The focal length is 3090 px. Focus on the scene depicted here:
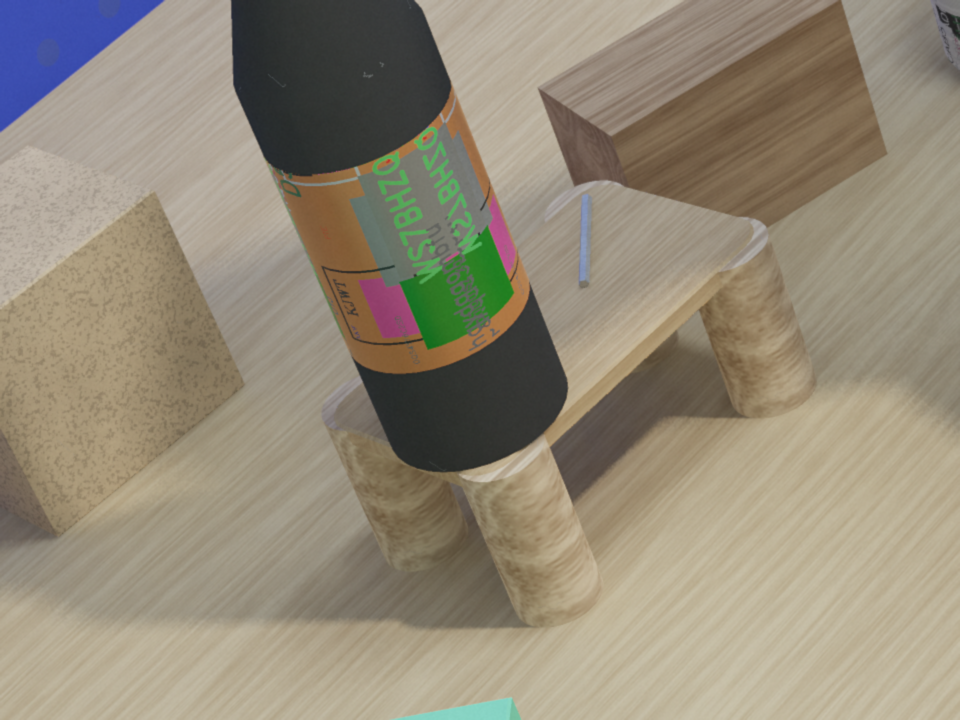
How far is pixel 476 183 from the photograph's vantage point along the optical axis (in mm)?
921

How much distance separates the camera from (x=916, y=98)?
45.70 inches

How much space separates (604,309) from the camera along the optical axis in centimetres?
100.3

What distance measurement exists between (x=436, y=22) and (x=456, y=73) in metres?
0.049

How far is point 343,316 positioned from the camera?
937mm

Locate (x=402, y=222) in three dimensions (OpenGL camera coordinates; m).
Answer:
(-0.023, 0.040, -0.906)

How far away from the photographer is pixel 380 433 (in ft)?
3.244

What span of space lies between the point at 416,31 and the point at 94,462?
28.6 centimetres

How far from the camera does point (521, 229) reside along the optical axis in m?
1.178

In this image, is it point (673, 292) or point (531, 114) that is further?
point (531, 114)

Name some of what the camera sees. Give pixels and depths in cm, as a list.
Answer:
- block (722, 107): 109.4 cm

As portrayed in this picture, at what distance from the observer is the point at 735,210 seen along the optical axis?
1115 mm

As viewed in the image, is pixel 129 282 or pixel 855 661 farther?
pixel 129 282

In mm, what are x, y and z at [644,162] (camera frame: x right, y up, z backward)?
(58, 69, -1088)

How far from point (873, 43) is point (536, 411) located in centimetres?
31.3

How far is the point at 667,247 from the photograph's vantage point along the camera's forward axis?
102.0 centimetres

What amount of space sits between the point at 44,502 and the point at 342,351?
0.413 feet

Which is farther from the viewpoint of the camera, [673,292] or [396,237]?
[673,292]
